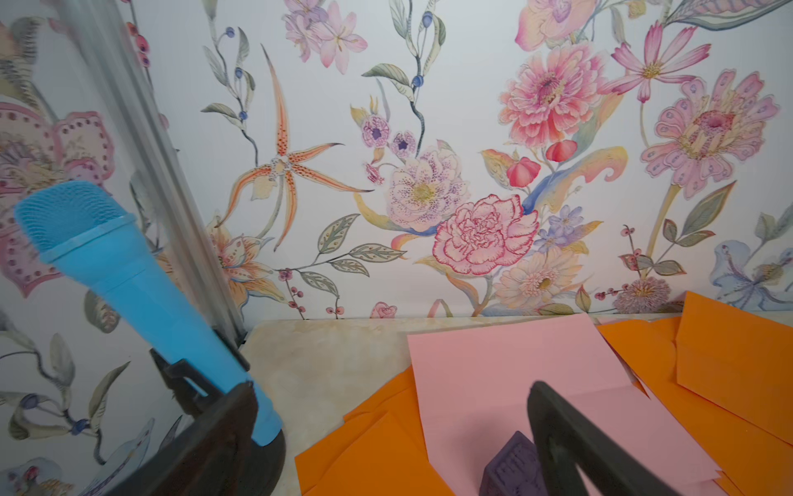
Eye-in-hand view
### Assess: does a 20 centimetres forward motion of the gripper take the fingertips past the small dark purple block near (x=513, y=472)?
yes

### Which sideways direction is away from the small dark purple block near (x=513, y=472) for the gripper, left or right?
left

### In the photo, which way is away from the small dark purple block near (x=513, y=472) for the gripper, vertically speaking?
up

